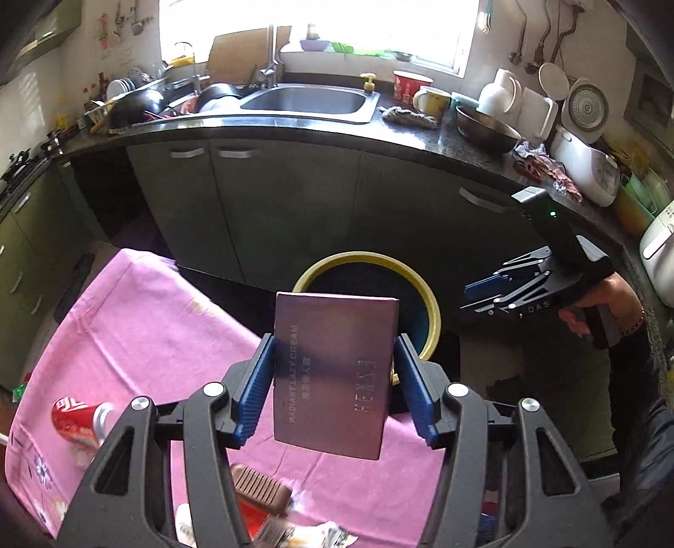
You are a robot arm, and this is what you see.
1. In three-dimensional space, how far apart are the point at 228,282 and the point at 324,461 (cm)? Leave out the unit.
104.2
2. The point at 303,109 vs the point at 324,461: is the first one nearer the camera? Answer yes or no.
no
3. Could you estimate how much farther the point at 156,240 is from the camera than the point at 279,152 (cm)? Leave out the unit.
59.6
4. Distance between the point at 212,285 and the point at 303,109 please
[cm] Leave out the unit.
85.0
